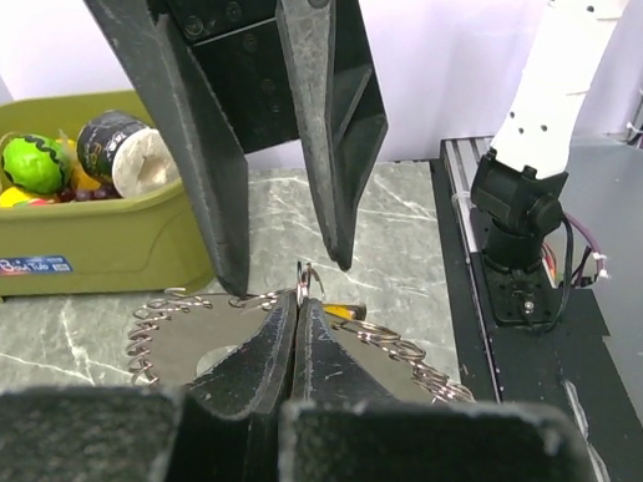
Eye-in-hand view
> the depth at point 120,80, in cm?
78.9 centimeters or so.
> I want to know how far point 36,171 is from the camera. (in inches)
It's 24.7 inches away.
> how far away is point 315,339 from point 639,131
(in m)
Roughly 0.825 meters.
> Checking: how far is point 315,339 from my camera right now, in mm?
Somewhere near 106 millimeters.
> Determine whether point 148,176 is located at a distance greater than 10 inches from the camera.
Yep
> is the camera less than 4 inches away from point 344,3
Nope
